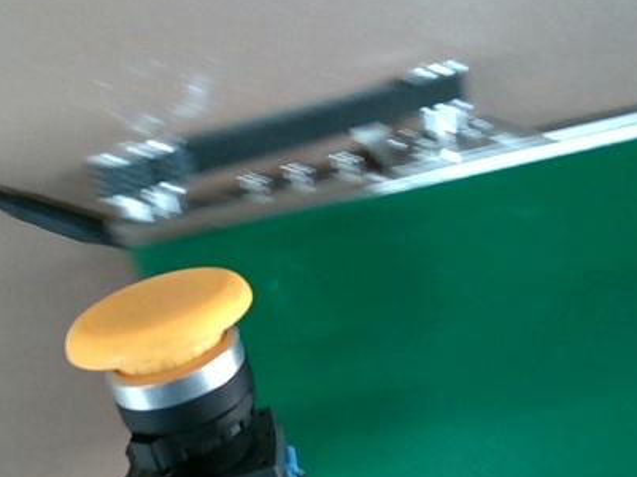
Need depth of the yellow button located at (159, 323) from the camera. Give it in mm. Approximately 120 mm.
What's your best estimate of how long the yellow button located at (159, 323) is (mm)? Approximately 39 mm.
